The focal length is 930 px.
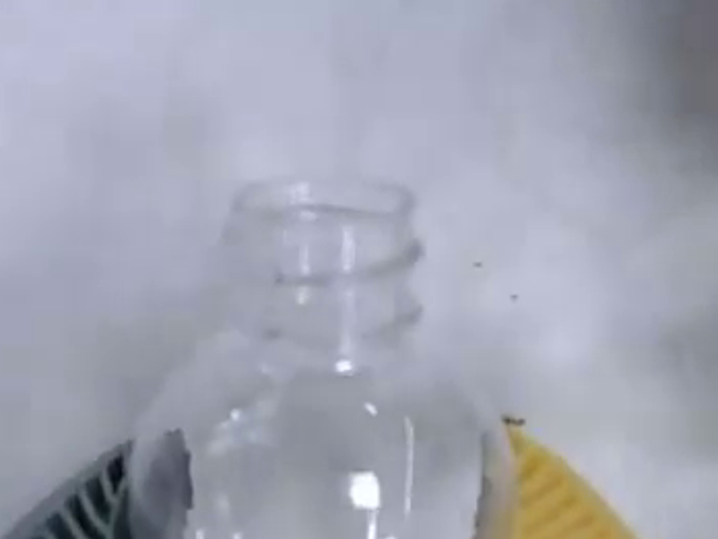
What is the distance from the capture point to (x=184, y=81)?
0.13 metres

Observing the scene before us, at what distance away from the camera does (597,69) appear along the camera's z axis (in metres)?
0.13

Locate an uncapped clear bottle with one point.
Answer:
[324, 331]

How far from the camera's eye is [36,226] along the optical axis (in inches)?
5.10

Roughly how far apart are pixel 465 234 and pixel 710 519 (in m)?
0.05

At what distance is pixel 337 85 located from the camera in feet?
0.42

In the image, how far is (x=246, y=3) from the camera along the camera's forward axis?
0.13 meters

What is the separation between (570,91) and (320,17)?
3.5 cm

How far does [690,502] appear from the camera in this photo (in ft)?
0.43

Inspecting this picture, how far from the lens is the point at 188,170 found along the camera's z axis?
12.9 centimetres

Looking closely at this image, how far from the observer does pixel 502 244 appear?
5.06 inches

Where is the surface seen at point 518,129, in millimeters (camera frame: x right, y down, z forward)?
(21, -19, 127)

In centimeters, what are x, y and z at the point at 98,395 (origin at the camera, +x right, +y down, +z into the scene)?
(-3.8, 1.8, 13.1)
